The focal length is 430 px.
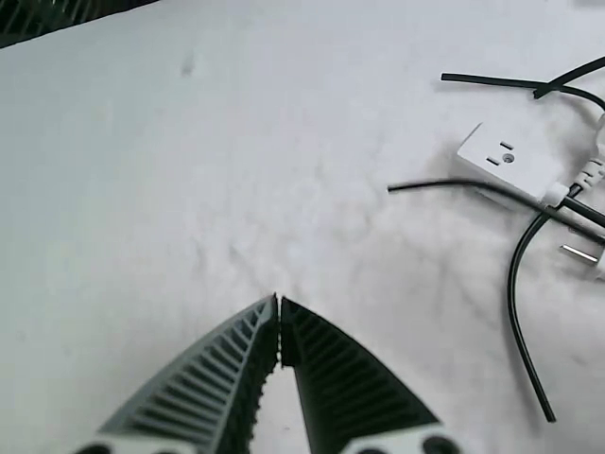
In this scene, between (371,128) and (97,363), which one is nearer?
(97,363)

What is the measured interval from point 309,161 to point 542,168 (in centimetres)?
11.6

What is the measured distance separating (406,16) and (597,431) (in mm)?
243

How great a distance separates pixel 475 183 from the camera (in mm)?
215

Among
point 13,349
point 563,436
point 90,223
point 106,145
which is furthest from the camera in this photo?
point 106,145

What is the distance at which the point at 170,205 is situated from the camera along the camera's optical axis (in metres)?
0.255

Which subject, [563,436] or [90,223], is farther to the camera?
[90,223]

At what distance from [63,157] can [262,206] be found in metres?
0.151

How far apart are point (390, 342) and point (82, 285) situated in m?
0.171

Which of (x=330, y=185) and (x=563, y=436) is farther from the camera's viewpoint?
(x=330, y=185)

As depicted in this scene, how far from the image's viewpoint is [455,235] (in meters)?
0.209

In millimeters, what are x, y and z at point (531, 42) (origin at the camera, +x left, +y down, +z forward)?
(-135, -102, 245)

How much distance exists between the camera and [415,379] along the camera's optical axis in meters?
0.184

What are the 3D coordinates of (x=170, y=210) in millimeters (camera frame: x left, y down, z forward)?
(72, -7, 253)

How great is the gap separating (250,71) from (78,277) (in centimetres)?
16.7

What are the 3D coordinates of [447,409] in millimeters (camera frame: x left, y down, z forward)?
(-63, 77, 177)

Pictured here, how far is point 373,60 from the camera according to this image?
267mm

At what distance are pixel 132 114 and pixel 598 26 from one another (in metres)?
0.289

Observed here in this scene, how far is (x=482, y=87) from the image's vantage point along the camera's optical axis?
0.789 ft

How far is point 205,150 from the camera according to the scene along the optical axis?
0.267 metres

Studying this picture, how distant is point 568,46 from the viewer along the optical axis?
23.9 cm

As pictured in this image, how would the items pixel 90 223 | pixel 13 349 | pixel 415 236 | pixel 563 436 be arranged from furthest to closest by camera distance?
pixel 90 223, pixel 13 349, pixel 415 236, pixel 563 436

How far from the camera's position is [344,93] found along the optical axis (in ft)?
0.858
